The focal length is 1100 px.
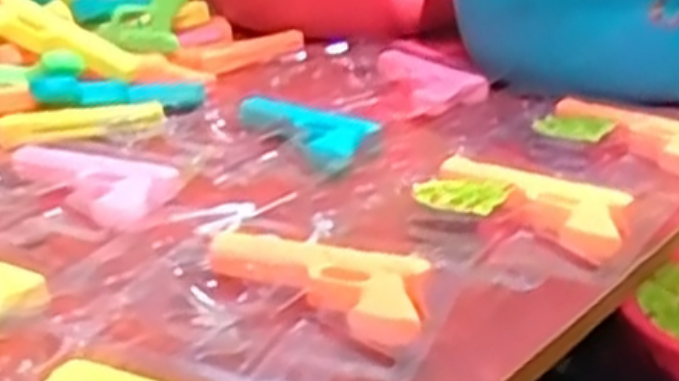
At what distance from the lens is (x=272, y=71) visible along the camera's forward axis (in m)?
0.848

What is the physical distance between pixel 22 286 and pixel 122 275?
4.9 cm

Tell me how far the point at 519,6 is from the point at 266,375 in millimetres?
399

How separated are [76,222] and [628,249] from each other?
0.274 metres

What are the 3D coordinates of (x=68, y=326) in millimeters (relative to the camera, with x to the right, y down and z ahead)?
(-113, 57, 461)

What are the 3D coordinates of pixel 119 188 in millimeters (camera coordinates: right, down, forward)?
(-118, -1, 592)

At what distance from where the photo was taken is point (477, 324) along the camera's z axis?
0.485m

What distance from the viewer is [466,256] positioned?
528 mm

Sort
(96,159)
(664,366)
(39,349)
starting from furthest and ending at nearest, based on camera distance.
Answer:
(664,366), (96,159), (39,349)

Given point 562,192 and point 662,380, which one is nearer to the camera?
point 562,192

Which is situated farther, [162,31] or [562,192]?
[162,31]

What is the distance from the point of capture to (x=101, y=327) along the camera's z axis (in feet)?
1.533

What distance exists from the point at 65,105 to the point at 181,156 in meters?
0.130

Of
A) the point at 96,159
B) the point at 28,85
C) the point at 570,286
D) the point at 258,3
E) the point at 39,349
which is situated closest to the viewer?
the point at 39,349

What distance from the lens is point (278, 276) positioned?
1.623ft

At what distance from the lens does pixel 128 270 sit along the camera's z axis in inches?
20.00

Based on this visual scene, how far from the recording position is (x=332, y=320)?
46.7 centimetres

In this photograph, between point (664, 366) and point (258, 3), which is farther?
point (258, 3)

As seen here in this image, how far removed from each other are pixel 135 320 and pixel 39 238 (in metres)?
0.087

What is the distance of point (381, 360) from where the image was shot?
17.42 inches

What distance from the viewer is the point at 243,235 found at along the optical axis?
553 millimetres

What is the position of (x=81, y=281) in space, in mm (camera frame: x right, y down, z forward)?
(-115, 40, 488)

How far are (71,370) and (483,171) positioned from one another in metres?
0.272
